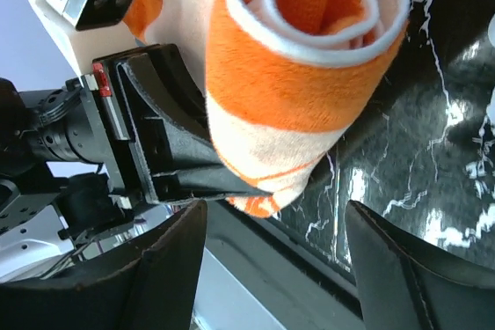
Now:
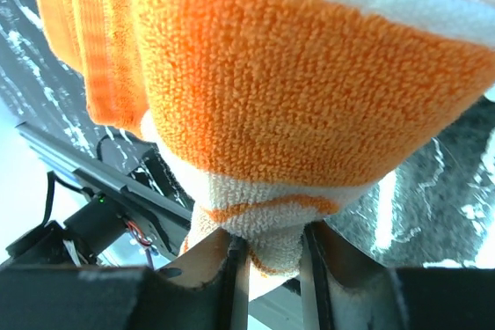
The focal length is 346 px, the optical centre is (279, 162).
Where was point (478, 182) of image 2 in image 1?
[482, 136]
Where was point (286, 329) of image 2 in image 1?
[291, 320]
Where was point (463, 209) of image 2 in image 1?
[467, 167]
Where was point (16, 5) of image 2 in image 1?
out of view
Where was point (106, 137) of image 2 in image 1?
hidden
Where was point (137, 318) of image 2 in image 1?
on the gripper
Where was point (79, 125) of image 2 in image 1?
hidden
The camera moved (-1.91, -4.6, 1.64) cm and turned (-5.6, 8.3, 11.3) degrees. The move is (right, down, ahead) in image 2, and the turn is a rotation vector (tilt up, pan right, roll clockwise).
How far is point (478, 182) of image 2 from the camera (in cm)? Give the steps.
Same point in image 1: (482, 136)
Lens distortion: small
Without the rotation = (482, 136) rotated by (5.6, -8.3, -11.3) degrees = (411, 72)
Disparity in y = 72 - 182 = -110 px
Pixels from centre = 72 - 162 = -90 px
Depth = (focal length * move down - pixels from centre * move ahead) / disparity = (346 * (-4.6) - (-90) * 1.64) / (-110) = (-1591.6 - (-147.6)) / (-110) = -1444 / (-110) = 13.1 cm
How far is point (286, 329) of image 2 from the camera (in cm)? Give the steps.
Same point in image 1: (291, 320)
Lens distortion: small
Without the rotation = (291, 320) rotated by (5.6, -8.3, -11.3) degrees = (268, 281)
Disparity in y = 281 - 329 = -48 px
Pixels from centre = 281 - 162 = 119 px
Depth = (focal length * move down - pixels from centre * move ahead) / disparity = (346 * (-4.6) - 119 * 1.64) / (-48) = (-1591.6 - 195.16) / (-48) = -1786.76 / (-48) = 37.2 cm
